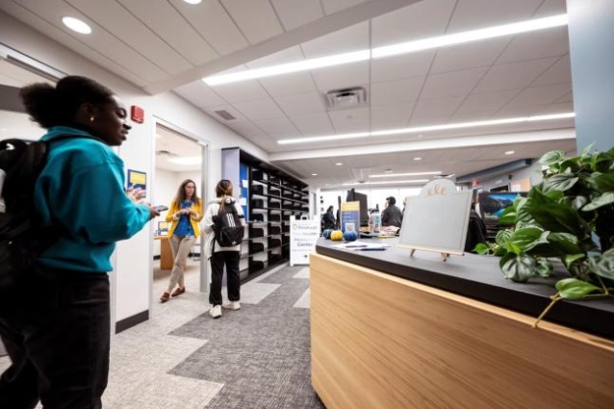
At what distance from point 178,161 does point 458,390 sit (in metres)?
8.22

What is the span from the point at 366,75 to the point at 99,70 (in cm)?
291

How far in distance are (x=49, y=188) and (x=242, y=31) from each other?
190 centimetres

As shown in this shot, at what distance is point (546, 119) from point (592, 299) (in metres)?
6.29

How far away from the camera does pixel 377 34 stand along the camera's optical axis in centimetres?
248

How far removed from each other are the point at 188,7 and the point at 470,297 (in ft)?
8.06

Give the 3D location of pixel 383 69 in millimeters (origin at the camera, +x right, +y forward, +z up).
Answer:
(929, 3067, 1640)

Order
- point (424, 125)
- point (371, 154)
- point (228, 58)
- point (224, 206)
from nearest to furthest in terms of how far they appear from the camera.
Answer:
point (228, 58) → point (224, 206) → point (424, 125) → point (371, 154)

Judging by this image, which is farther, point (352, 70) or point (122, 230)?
point (352, 70)

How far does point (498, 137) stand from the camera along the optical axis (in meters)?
5.65

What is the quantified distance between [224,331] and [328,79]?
125 inches

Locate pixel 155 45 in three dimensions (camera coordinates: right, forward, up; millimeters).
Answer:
(-1343, 2222, 1405)

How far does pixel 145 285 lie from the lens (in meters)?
2.83

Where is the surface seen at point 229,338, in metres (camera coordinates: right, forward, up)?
(-0.71, 2.30, -1.23)

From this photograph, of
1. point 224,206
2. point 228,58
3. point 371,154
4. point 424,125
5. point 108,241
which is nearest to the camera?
point 108,241

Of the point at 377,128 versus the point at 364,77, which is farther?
the point at 377,128

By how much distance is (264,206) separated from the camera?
5.70 metres

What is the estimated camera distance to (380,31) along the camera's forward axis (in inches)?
95.9

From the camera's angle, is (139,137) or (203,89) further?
(203,89)

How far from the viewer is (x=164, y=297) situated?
3.36m

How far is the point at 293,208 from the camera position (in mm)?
8021

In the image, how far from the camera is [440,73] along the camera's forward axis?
10.4ft

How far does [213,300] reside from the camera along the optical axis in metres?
2.86
